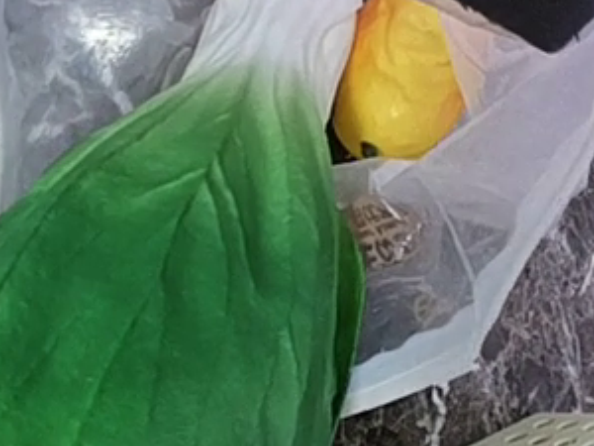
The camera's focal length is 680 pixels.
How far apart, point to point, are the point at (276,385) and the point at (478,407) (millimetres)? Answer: 198 millimetres.
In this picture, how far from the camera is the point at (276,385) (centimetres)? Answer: 10.5 centimetres.
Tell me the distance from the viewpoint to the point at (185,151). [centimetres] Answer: 12.7 centimetres.
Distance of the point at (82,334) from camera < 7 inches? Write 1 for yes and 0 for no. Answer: 1
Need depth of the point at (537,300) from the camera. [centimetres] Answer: 29.5 centimetres.
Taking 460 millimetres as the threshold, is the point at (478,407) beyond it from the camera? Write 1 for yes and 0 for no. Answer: 0
